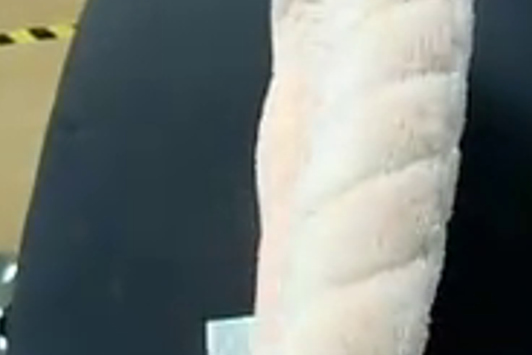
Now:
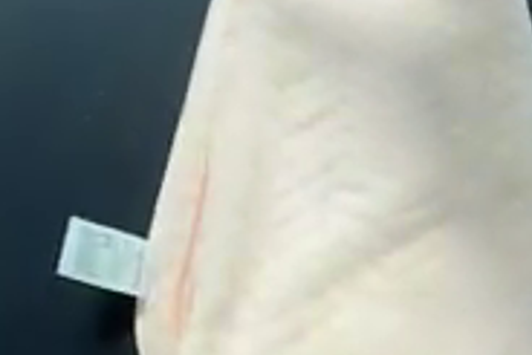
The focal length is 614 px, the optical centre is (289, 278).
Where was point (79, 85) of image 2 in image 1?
[230, 170]
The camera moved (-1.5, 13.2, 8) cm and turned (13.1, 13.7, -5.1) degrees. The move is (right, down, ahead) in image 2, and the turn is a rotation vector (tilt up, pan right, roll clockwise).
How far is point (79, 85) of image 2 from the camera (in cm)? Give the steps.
Match in image 1: (230, 170)
Lens distortion: too large to triangulate
Depth ≈ 35.0 cm
